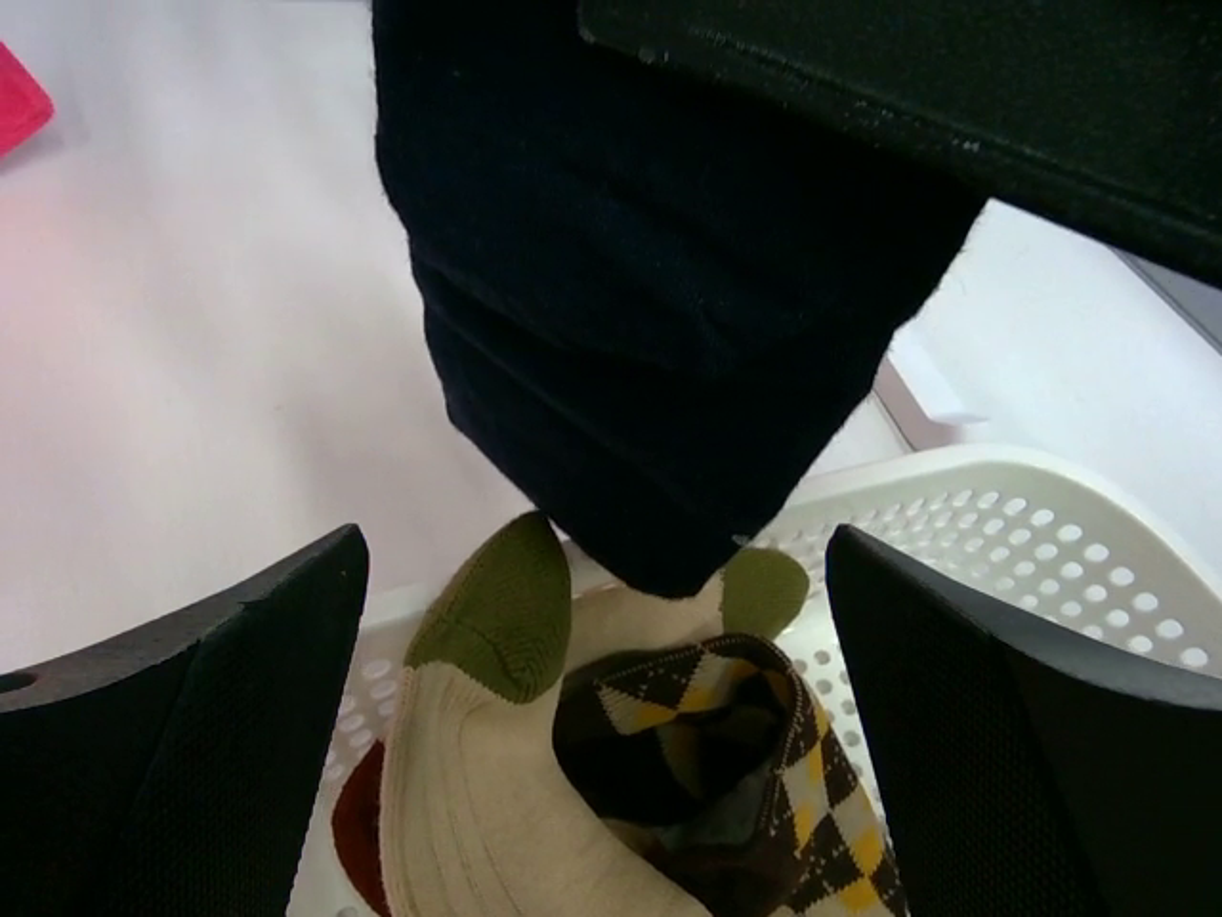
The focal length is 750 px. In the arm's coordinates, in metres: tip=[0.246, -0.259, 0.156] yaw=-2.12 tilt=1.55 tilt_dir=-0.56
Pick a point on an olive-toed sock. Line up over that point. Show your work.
Olive-toed sock: pixel (506, 621)
Where the gripper would land: (596, 554)
Gap right in the image ≈ -0.013 m
Gap up in the image ≈ 0.002 m
Image right, in the arm's axes = (cos(yaw), sin(yaw)) = (cos(-2.12), sin(-2.12)) = (-0.522, -0.853)
Image up, in the arm's axes = (-sin(yaw), cos(yaw)) = (0.853, -0.522)
Move = gap right · image right + gap up · image up = -0.013 · (-0.522, -0.853) + 0.002 · (0.853, -0.522) = (0.008, 0.010) m
New position = tip + move = (0.246, -0.259) + (0.008, 0.010) = (0.254, -0.249) m
Length of the move = √(0.008² + 0.010²) = 0.013 m
Lined up before the move (within 0.02 m)? 0.013 < 0.02, so yes
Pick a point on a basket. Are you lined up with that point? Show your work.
Basket: pixel (1032, 514)
Where the gripper would land: (596, 554)
Gap right in the image ≈ 0.187 m
Gap up in the image ≈ 0.083 m
Image right, in the arm's axes = (cos(yaw), sin(yaw)) = (cos(-2.12), sin(-2.12)) = (-0.522, -0.853)
Image up, in the arm's axes = (-sin(yaw), cos(yaw)) = (0.853, -0.522)
Move = gap right · image right + gap up · image up = 0.187 · (-0.522, -0.853) + 0.083 · (0.853, -0.522) = (-0.027, -0.203) m
New position = tip + move = (0.246, -0.259) + (-0.027, -0.203) = (0.219, -0.462) m
Length of the move = √((-0.027)² + (-0.203)²) = 0.205 m
Lined up (within 0.02 m)? 0.205 ≥ 0.02, so no
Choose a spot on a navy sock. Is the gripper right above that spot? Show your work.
Navy sock: pixel (650, 287)
Where the gripper would land: (596, 554)
Gap right in the image ≈ -0.009 m (measured parallel to the ground, though from here the point appears right of the landing spot)
Gap up in the image ≈ -0.001 m
Image right, in the arm's axes = (cos(yaw), sin(yaw)) = (cos(-2.12), sin(-2.12)) = (-0.522, -0.853)
Image up, in the arm's axes = (-sin(yaw), cos(yaw)) = (0.853, -0.522)
Move = gap right · image right + gap up · image up = -0.009 · (-0.522, -0.853) + (-0.001) · (0.853, -0.522) = (0.004, 0.008) m
New position = tip + move = (0.246, -0.259) + (0.004, 0.008) = (0.250, -0.251) m
Length of the move = √(0.004² + 0.008²) = 0.009 m
Lined up (within 0.02 m)? 0.009 < 0.02, so yes
